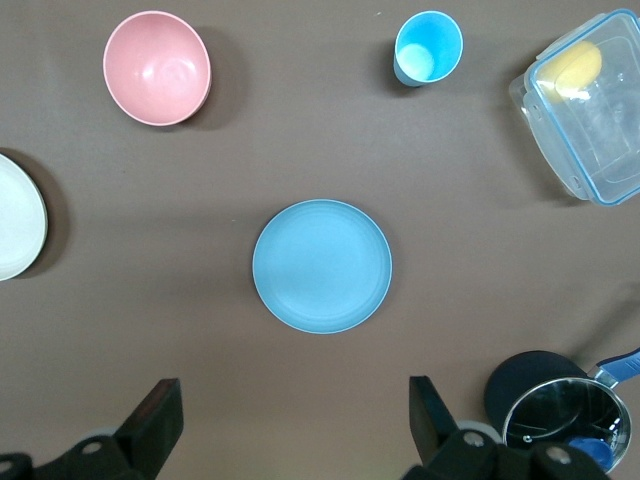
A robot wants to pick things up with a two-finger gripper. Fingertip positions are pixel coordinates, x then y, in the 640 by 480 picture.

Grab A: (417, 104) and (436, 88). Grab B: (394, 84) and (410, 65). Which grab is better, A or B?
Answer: B

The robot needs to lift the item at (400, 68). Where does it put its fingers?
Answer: [[398, 85], [412, 69]]

